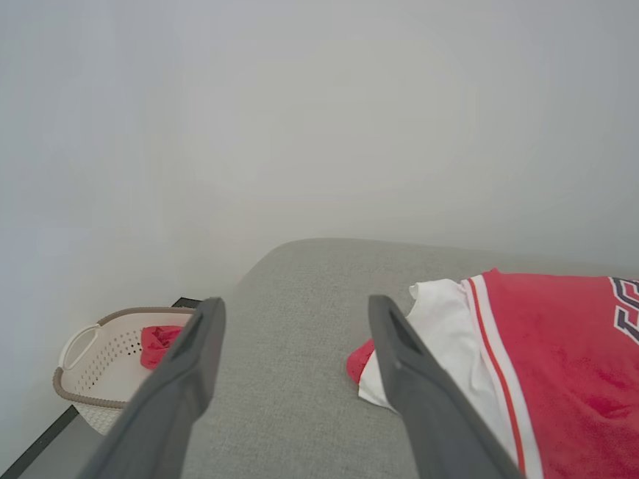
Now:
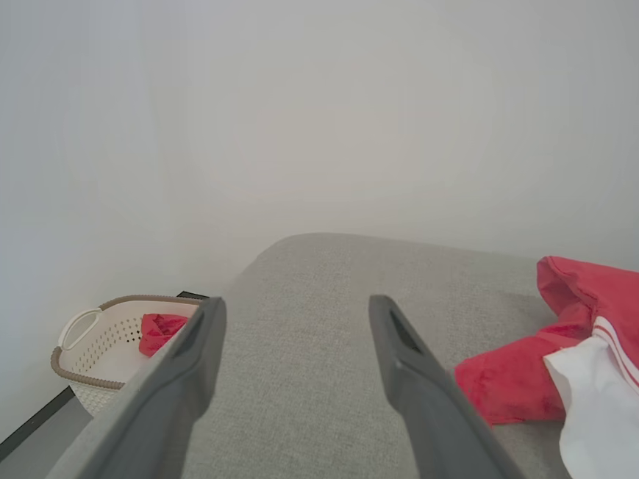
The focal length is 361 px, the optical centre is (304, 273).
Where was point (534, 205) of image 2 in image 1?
[531, 198]
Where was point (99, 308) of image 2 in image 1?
[98, 324]
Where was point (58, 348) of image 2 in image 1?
[59, 369]
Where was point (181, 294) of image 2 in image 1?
[180, 301]
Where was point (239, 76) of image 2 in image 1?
[224, 81]
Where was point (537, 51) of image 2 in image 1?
[529, 41]
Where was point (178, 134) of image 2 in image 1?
[166, 142]
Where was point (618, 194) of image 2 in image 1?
[616, 183]
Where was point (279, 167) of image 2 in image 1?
[270, 171]
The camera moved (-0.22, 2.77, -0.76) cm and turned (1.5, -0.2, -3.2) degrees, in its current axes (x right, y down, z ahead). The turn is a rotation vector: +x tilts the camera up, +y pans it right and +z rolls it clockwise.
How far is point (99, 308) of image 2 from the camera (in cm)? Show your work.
In image 1: (98, 324)
Lens distortion: small
Corrected for the turn = (98, 324) rotated by (-1.5, 0.2, 3.2) degrees = (96, 322)
Parallax in y = 322 - 308 = 14 px
Pixels from centre = 322 - 273 = 49 px
Depth = (focal length × move down - pixels from centre × move ahead) / parallax = (361 × 2.77 - 49 × (-0.76)) / 14 = (999.97 - (-37.24)) / 14 = 1037.21 / 14 = 74.1 cm
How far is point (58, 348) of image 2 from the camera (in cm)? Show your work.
In image 1: (59, 369)
Lens distortion: small
Corrected for the turn = (59, 369) rotated by (-1.5, 0.2, 3.2) degrees = (54, 365)
Parallax in y = 365 - 348 = 17 px
Pixels from centre = 365 - 273 = 92 px
Depth = (focal length × move down - pixels from centre × move ahead) / parallax = (361 × 2.77 - 92 × (-0.76)) / 17 = (999.97 - (-69.92)) / 17 = 1069.89 / 17 = 62.9 cm
